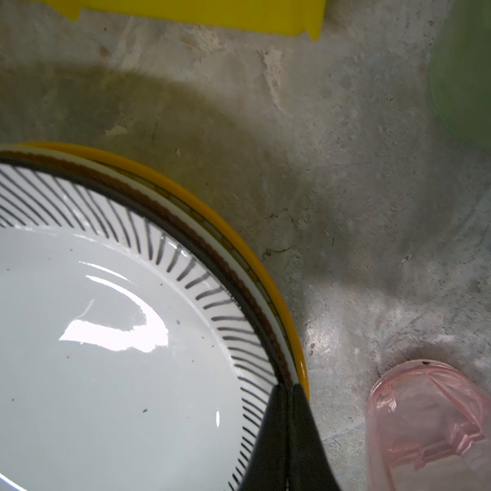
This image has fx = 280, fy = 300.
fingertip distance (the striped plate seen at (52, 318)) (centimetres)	10
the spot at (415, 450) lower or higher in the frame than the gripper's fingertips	lower
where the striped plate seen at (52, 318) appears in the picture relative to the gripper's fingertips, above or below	above
